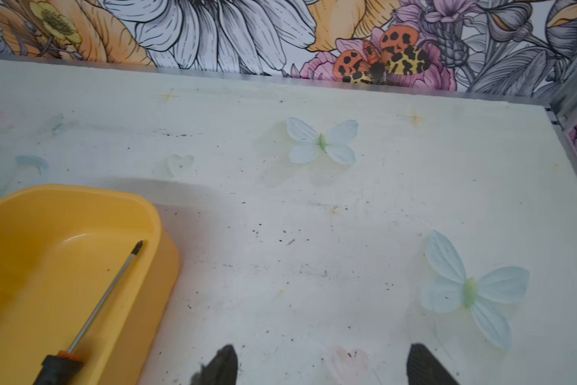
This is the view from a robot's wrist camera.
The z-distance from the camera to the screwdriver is 204 mm.
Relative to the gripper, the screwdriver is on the left.
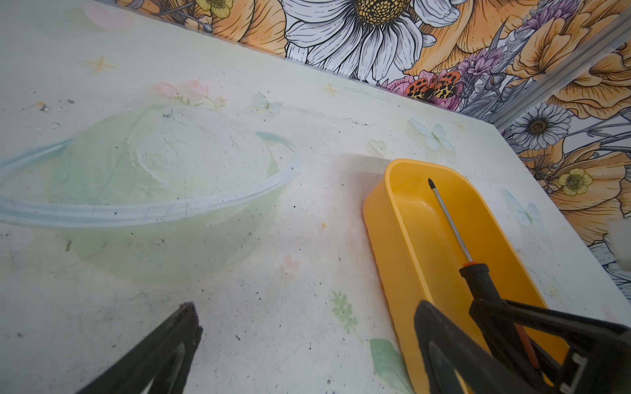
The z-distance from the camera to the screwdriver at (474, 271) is 214 mm.
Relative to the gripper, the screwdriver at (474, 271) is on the right.
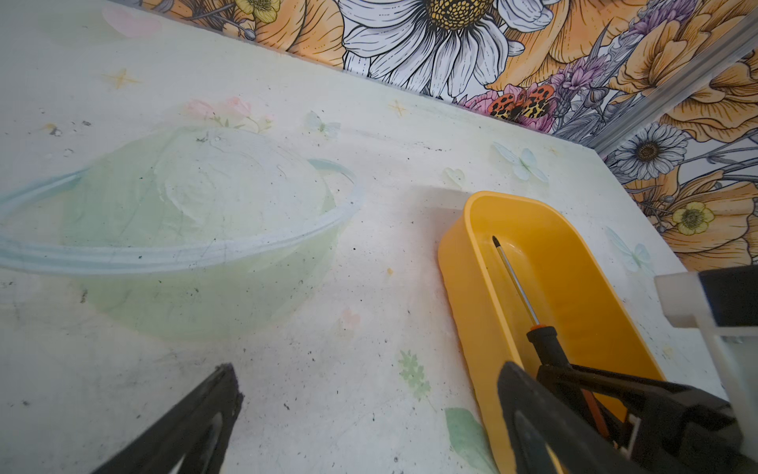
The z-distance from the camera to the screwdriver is 237 mm.
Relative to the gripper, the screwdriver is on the right.
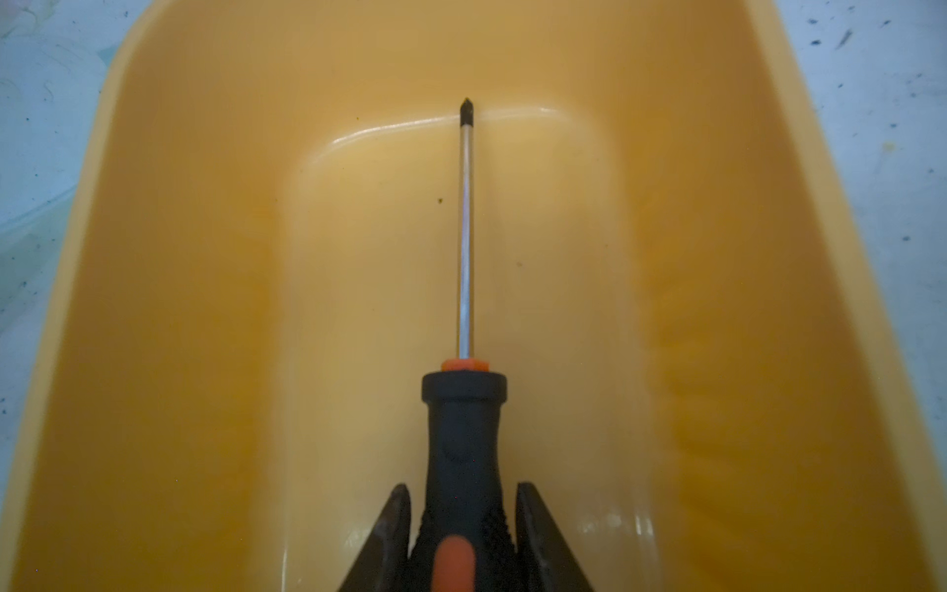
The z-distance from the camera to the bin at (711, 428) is 89 mm.
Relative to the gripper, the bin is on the right.
